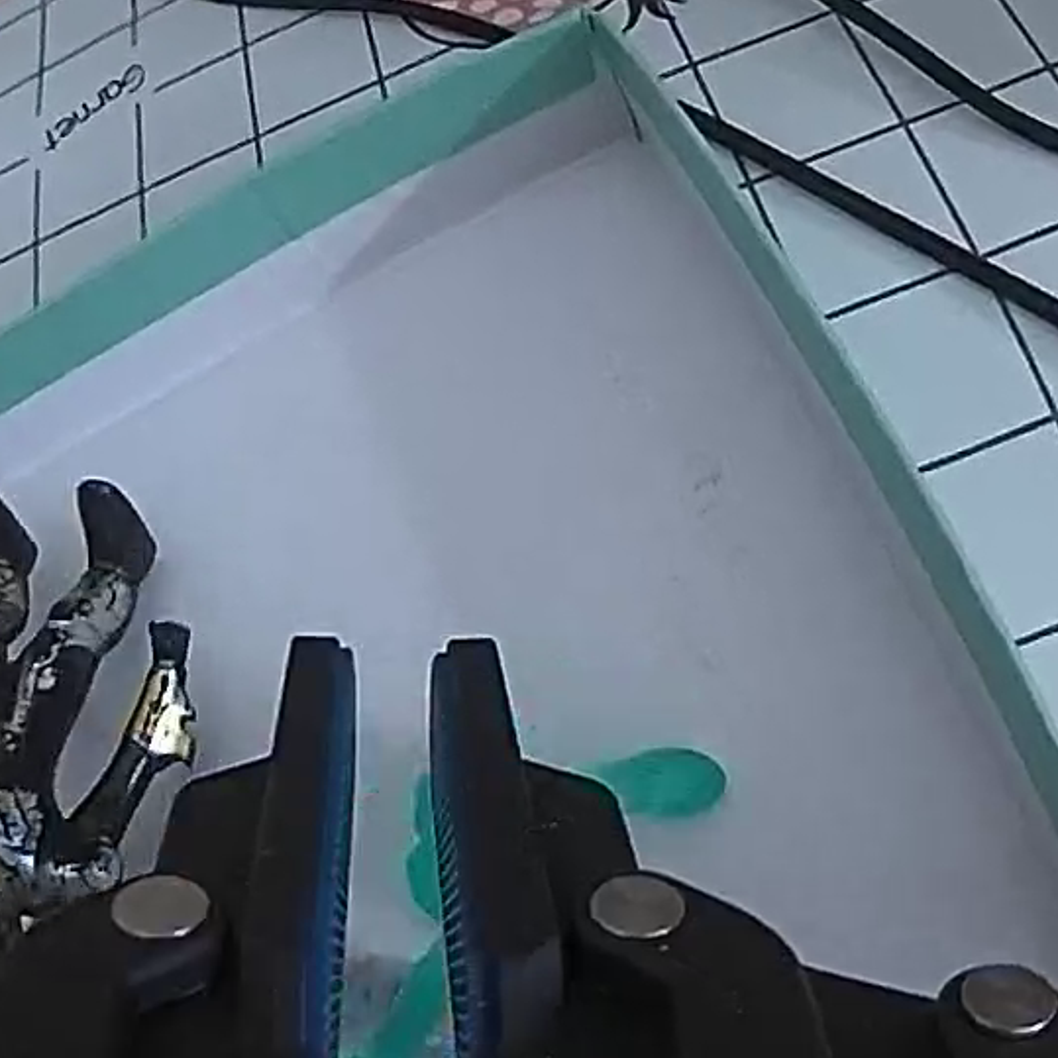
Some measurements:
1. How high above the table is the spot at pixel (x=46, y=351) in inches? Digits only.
0.9
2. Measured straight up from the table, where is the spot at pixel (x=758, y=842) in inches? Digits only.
0.0
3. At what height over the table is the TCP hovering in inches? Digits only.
1.9
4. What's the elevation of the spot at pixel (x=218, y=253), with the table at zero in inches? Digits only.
0.8
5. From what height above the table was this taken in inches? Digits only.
6.6
